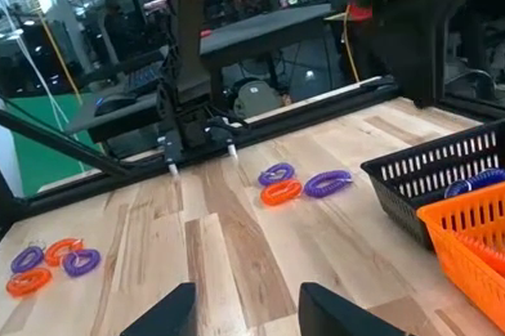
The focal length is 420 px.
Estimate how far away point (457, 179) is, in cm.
41.0
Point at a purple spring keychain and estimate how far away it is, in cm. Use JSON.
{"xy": [329, 182], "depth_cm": 51.3}
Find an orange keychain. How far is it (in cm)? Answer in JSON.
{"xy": [286, 189], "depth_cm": 52.3}
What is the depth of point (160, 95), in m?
0.69
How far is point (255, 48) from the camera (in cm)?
110.5
